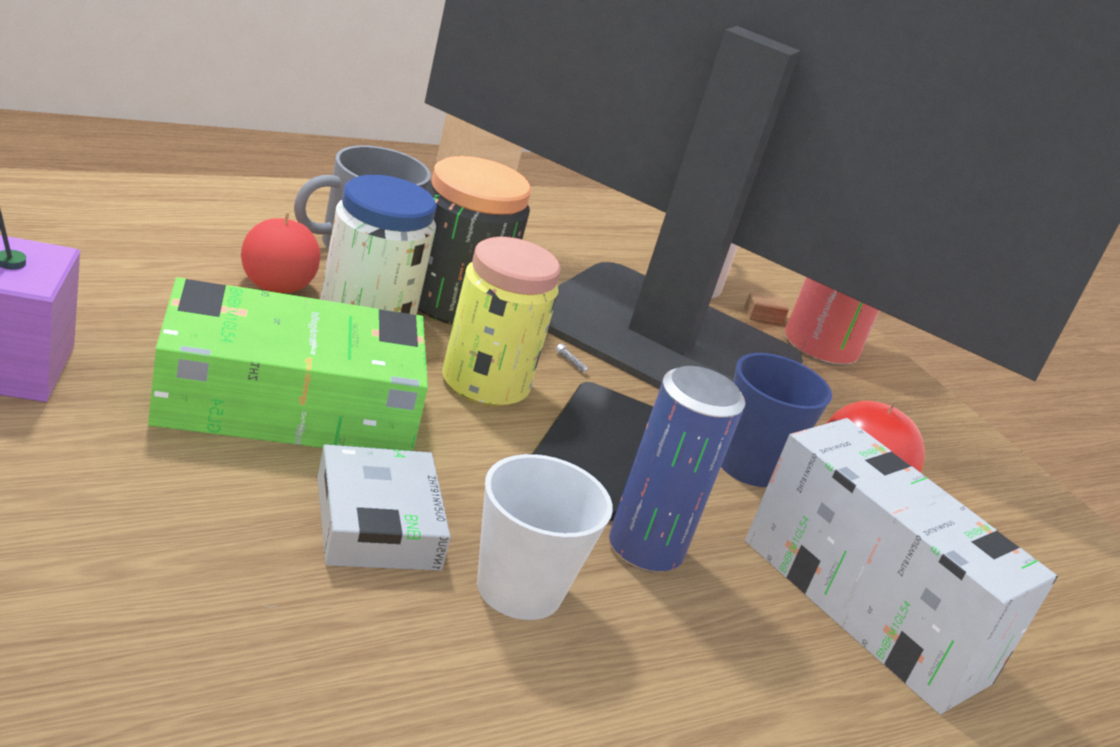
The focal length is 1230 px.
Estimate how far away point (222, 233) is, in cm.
105.4
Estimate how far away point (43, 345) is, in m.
0.77
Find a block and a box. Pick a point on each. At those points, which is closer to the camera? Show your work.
Block: pixel (766, 309), depth ≈ 117.2 cm
Box: pixel (288, 369), depth ≈ 79.5 cm
Comparison: 79.5 < 117.2
Closer: box
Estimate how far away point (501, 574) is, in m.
0.72
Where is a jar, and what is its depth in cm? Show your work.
Location: (380, 244)
Edges: (331, 233), (429, 251)
Size in pixels = √((429 - 331)² + (251 - 233)²) = 100 px
Actual size ≈ 7.6 cm
Depth = focal length · actual size / size in pixels = 1230 · 7.6 / 100 = 93.5 cm
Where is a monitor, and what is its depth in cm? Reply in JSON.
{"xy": [814, 157], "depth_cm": 96.9}
